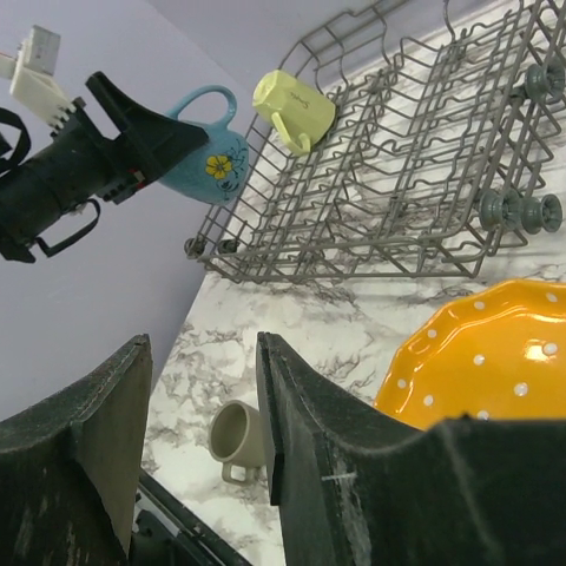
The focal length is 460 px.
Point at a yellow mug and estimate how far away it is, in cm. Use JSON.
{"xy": [289, 105], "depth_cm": 68.5}
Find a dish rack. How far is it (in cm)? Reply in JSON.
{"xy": [423, 182], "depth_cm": 50.4}
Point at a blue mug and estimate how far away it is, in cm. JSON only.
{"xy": [211, 176], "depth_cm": 46.9}
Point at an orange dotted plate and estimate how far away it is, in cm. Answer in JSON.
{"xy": [507, 353], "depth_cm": 31.5}
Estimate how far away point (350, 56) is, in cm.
74.8
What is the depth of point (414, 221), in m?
0.505
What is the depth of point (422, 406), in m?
0.349
